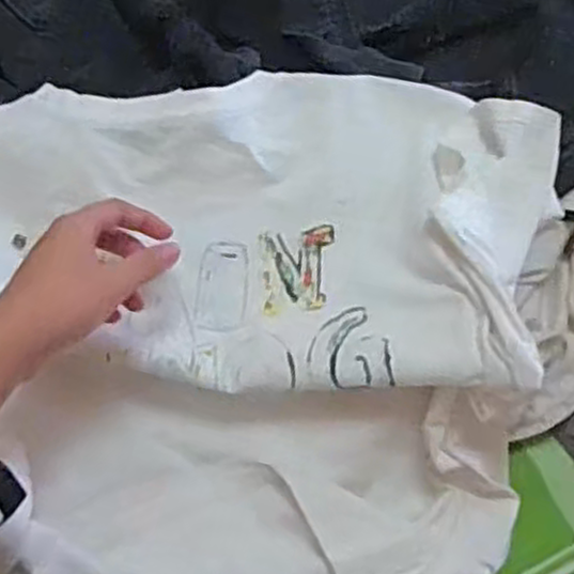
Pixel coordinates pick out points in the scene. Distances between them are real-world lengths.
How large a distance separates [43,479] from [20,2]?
1.332 ft

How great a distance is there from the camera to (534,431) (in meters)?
0.621

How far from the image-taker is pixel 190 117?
2.022 ft

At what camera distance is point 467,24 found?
0.657 meters

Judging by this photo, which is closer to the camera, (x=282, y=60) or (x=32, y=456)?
(x=32, y=456)

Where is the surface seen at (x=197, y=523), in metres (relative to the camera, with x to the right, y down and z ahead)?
(-0.064, 0.162, 0.594)

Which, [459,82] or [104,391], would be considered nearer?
[104,391]

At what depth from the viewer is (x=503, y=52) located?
0.640 meters

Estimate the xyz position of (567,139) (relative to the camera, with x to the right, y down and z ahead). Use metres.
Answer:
(0.210, -0.112, 0.602)

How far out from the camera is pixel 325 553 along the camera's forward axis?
0.579 m

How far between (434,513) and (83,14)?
0.489m

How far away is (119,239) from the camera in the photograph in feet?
1.784

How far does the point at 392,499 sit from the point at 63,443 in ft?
0.766

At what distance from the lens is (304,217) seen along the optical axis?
0.613 m

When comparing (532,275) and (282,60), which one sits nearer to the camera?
(532,275)

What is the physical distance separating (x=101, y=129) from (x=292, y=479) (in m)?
0.294

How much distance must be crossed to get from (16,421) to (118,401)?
0.229ft

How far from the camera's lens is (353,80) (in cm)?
61.7

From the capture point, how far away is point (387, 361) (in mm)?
541

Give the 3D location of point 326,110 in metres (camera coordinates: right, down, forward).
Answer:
(0.031, -0.138, 0.617)

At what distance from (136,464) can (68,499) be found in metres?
0.050
